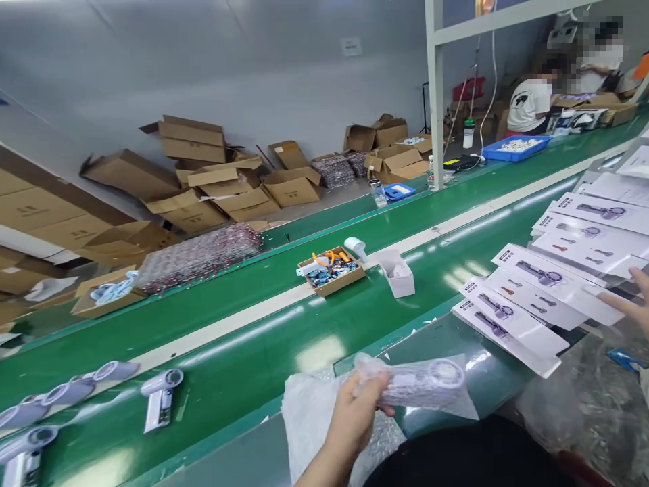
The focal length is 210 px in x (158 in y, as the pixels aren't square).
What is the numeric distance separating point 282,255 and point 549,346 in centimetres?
117.0

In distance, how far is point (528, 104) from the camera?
1.783 m

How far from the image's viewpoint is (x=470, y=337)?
503mm

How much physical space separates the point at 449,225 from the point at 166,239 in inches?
116.54

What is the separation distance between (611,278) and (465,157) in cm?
141.1

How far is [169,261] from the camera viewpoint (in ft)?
4.112

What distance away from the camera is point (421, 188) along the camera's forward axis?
1216 mm

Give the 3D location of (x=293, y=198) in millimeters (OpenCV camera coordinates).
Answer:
(-366, -779, 3005)

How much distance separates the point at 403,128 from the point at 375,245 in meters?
3.696

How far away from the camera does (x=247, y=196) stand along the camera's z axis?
2967 mm

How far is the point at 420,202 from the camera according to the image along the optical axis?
1.268m

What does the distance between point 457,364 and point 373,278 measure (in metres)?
0.558

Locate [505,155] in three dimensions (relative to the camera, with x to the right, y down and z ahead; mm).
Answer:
(1262, -849, 1212)

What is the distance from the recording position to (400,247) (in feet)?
2.829

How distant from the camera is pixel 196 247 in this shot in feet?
4.160

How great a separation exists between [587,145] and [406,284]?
2.450m

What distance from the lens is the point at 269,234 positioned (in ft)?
4.214

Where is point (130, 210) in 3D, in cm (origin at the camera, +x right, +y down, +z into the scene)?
(-238.1, -57.3, 366.1)
